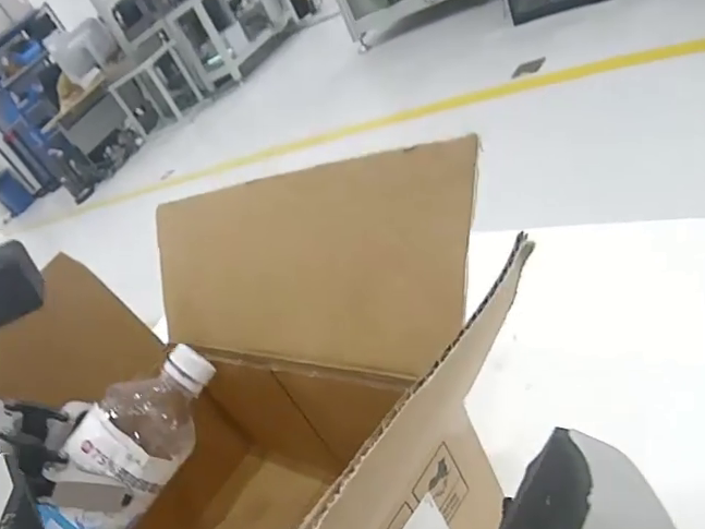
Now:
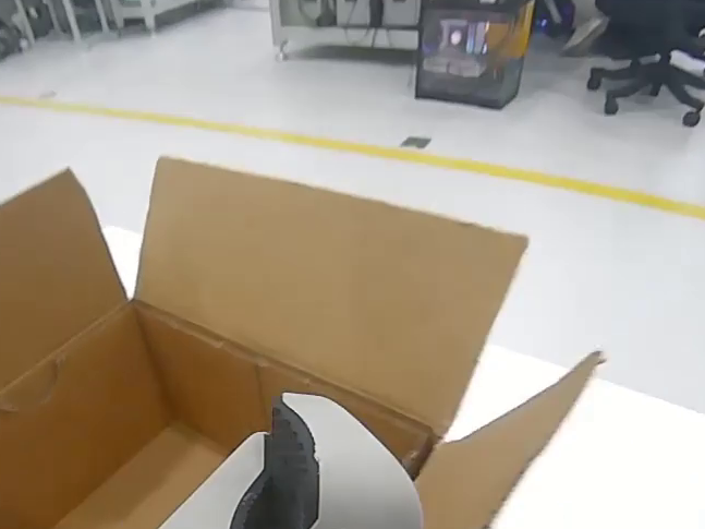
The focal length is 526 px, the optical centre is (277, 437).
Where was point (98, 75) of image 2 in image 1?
[206, 141]
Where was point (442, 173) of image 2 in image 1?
[565, 88]
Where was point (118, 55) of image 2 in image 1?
[216, 115]
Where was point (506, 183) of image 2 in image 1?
[644, 70]
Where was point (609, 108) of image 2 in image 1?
out of view
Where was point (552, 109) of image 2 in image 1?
out of view
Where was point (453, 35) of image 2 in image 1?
out of view
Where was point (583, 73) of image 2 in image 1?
out of view
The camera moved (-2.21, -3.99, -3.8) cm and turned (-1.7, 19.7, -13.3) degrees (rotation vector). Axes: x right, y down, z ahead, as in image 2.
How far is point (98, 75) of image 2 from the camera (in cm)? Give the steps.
In image 1: (206, 141)
Lens distortion: too large to triangulate
Estimated depth ≈ 358.6 cm
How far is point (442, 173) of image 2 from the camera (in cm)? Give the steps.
In image 1: (565, 88)
Lens distortion: too large to triangulate
Estimated depth ≈ 211.3 cm
